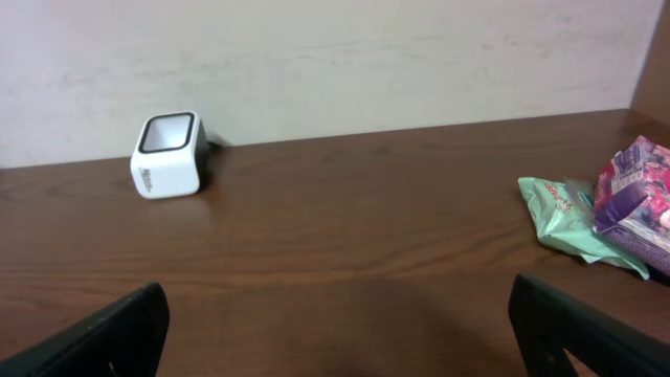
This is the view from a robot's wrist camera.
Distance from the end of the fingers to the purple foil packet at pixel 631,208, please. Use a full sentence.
The distance separating the purple foil packet at pixel 631,208 from the fingertips is 11.9 inches.

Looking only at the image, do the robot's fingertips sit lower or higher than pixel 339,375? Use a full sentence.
In the image, the robot's fingertips appear higher than pixel 339,375.

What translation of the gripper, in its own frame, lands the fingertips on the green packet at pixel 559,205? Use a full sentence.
It's 8.9 inches to the right, 3.4 inches down and 9.0 inches forward.

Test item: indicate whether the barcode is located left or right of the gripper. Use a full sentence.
For alignment with the barcode, the direction of travel is right.

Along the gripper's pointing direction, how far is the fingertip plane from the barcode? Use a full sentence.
The along-axis distance from the fingertips to the barcode works out to 8.2 inches.

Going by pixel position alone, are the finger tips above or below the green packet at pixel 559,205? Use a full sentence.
In the frame, the finger tips are below the green packet at pixel 559,205.

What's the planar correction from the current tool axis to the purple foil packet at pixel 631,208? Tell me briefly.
Shift 9.6 inches to the right and 2.3 inches down.

